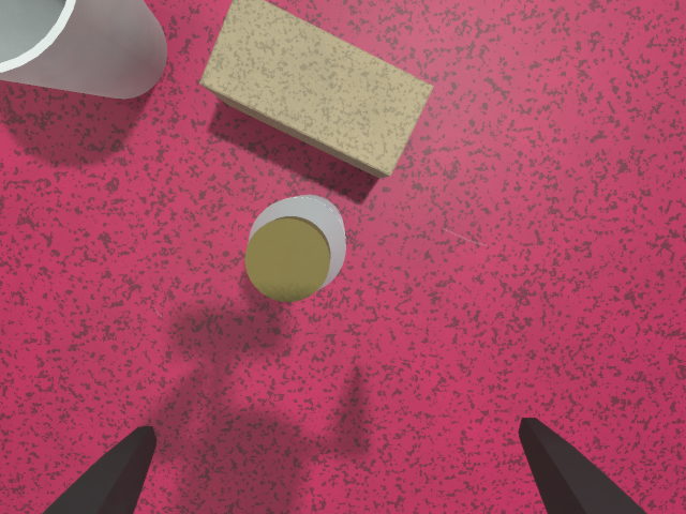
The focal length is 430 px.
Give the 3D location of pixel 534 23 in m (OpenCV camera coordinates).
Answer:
(0.110, -0.135, 0.249)

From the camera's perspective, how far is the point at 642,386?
0.937 feet

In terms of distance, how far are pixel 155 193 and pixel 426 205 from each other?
16.5 centimetres

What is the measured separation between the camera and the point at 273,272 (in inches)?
6.01

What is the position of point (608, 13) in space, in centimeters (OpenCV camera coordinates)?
(15.3, -14.0, 24.8)

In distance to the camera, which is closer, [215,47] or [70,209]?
[215,47]

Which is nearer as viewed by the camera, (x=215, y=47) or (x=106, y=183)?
(x=215, y=47)

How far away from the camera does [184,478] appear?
294 millimetres

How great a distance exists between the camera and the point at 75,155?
0.259 m

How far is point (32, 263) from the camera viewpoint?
26.9 centimetres

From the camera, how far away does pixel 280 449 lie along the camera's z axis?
0.291 m

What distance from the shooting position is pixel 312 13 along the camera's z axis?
0.810ft

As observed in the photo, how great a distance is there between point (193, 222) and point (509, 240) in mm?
197

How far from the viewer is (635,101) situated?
0.256m

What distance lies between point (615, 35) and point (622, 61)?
0.049 feet

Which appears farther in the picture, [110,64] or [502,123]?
[502,123]

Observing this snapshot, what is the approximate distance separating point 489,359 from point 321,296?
0.386 feet
